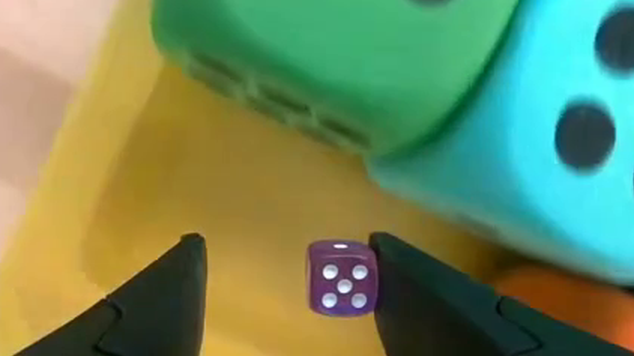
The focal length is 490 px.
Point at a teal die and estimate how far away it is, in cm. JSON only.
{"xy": [585, 123], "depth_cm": 11.8}
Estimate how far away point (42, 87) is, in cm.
17.7
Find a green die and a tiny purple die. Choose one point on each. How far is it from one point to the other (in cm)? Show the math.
Green die: at (344, 17), depth ≈ 10.9 cm
Tiny purple die: at (343, 280), depth ≈ 9.8 cm
Offset in the image plane ≈ 5.6 cm
Depth offset = 10.9 - 9.8 = 1.1 cm
Total distance = sqrt(offset in the image plane^2 + depth offset^2) = sqrt(5.6^2 + 1.1^2) = 5.7 cm
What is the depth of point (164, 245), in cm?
18.8
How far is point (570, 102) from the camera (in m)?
0.117
